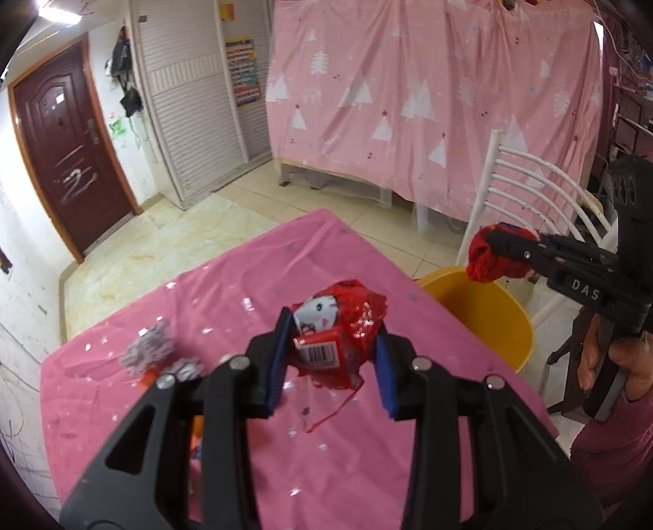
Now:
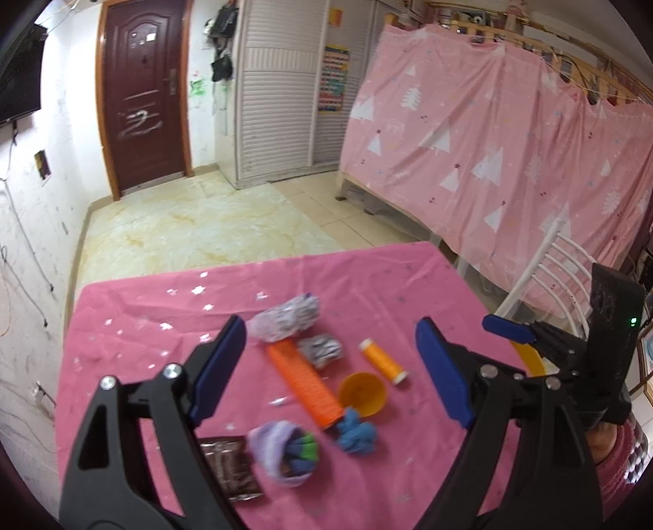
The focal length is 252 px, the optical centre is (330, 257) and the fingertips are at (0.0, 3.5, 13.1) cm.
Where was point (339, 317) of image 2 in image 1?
[208, 334]
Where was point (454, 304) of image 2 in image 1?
[350, 273]
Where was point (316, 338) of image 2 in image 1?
[174, 366]
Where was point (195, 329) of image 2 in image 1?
[105, 376]
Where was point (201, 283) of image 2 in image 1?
[105, 331]
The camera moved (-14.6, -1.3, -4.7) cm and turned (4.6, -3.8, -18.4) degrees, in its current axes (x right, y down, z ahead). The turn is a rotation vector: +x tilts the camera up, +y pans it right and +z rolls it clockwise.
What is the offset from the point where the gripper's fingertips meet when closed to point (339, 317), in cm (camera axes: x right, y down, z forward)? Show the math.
In image 1: (208, 334)
Lens distortion: too large to triangulate
Depth ≈ 28.4 cm
Right of the camera = (x − centre x) × depth / focal length = (339 − 330) × 28.4 / 252 = 1.0 cm
Down from the camera = (y − centre y) × depth / focal length = (317 − 257) × 28.4 / 252 = 6.8 cm
Offset = (right, down, depth) − fingertips = (1.0, 6.8, 28.4) − (0.0, 3.5, 13.1) = (1.0, 3.3, 15.3) cm
Between the fingers? no
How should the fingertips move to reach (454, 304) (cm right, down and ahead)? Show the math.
In image 1: (350, 273)
Lens distortion: too large to triangulate
Depth ≈ 31.9 cm
Right of the camera ≈ 17.5 cm
Down from the camera ≈ 6.7 cm
Offset = (right, down, depth) − fingertips = (17.5, 6.7, 31.9) − (0.0, 3.5, 13.1) = (17.5, 3.2, 18.8) cm
Between the fingers? no
